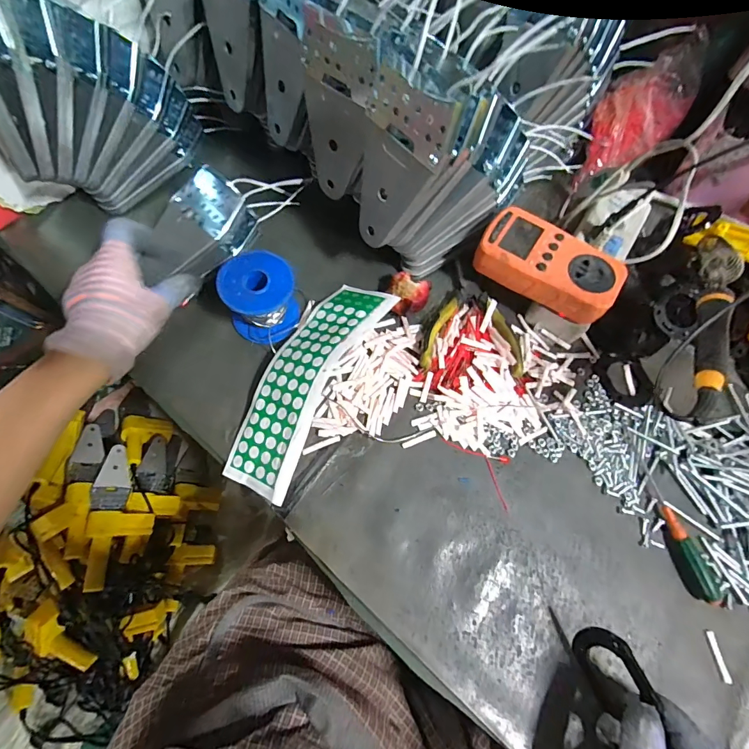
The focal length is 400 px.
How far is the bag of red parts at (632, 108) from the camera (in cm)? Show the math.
Endpoints: (705, 28), (574, 188)
True size ≈ 23.1 cm
Size in the image = √((705 - 574)² + (188 - 28)²) = 207 px
Depth = focal length × true size / size in the image = 400 × 23.1 / 207 = 44.6 cm
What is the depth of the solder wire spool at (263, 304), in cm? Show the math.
Endpoints: (258, 250), (258, 344)
True size ≈ 8.7 cm
Size in the image = 344 - 250 = 94 px
Depth = focal length × true size / size in the image = 400 × 8.7 / 94 = 37.0 cm
